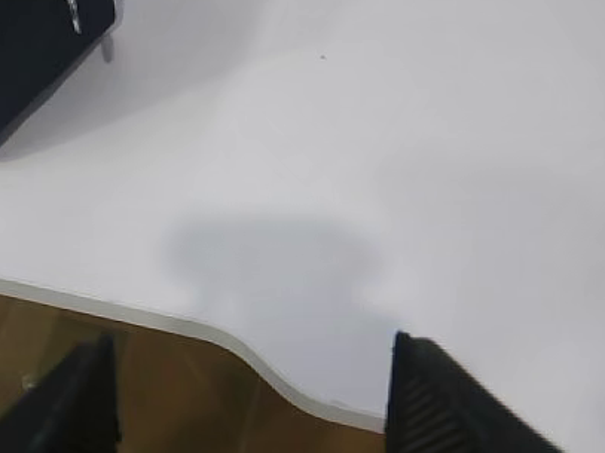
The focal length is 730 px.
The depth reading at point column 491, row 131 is 42.9 cm.
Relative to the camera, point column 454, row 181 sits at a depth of 40.4 cm.
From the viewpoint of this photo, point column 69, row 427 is 9.1 cm away.
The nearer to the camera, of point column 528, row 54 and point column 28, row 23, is point column 28, row 23.
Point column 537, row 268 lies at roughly 37.7 cm from the camera.
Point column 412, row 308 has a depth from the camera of 35.5 cm.
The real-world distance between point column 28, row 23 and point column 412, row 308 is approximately 23.1 cm.
